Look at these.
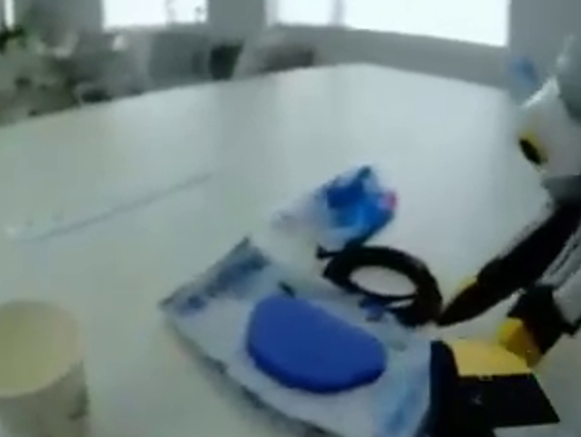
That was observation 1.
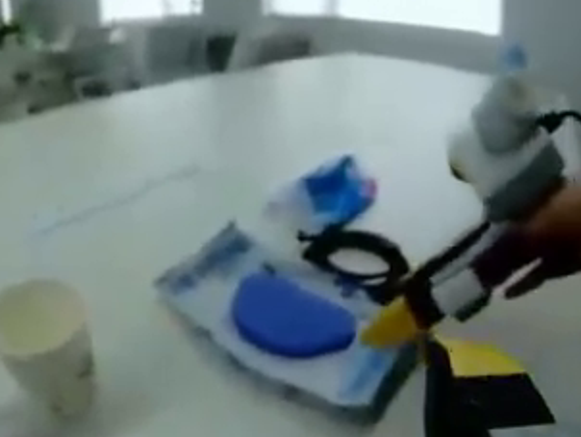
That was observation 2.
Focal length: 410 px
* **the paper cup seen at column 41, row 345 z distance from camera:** 18.3 cm
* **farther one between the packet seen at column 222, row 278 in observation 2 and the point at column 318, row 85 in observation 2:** the point at column 318, row 85 in observation 2
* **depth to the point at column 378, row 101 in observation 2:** 105.0 cm
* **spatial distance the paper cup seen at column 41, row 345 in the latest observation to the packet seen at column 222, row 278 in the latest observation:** 18.9 cm
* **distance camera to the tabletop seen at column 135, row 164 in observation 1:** 59.0 cm
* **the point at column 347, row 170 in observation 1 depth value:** 61.5 cm
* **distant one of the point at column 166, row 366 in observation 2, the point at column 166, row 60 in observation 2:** the point at column 166, row 60 in observation 2
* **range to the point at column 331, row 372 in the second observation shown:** 27.3 cm
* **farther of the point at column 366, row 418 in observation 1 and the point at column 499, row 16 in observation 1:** the point at column 499, row 16 in observation 1
